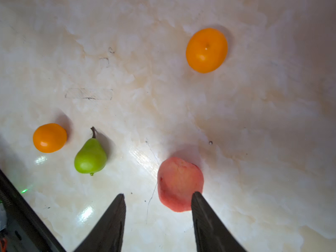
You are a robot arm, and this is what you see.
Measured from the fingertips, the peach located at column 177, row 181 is 2.3 cm away.
